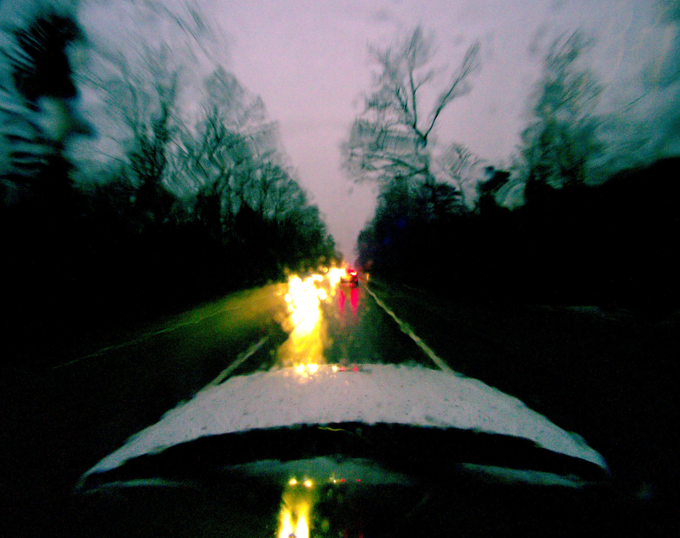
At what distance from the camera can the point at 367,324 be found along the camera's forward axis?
7.03 metres

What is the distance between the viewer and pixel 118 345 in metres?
5.69

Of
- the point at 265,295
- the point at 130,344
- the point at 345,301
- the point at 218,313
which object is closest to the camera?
the point at 130,344

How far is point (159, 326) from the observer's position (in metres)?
7.92

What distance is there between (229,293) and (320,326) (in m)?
17.4

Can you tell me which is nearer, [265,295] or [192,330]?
[192,330]

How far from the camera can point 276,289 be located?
21.0 metres

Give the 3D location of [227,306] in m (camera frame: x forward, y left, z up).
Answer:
(12.34, 5.70, -1.88)

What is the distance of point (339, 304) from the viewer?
21550 mm

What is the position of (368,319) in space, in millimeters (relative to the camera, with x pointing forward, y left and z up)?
(7537, -696, -1506)

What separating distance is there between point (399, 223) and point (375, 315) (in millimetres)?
24086

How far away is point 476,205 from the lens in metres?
17.7

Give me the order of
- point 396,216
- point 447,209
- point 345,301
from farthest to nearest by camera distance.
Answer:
point 396,216 → point 447,209 → point 345,301

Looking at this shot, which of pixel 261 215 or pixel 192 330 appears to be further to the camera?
pixel 261 215

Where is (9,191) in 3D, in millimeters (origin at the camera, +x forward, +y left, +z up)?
(15617, 20574, 4622)

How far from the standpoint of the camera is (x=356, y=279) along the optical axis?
21622mm

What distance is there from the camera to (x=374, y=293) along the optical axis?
15.0 meters

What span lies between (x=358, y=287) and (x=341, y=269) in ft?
6.86

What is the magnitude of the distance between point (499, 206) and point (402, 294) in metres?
8.33

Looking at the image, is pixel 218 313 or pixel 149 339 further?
pixel 218 313

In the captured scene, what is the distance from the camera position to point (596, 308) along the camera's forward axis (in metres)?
8.99

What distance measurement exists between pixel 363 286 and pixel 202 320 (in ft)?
47.2

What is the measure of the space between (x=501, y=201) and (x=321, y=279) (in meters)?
15.4
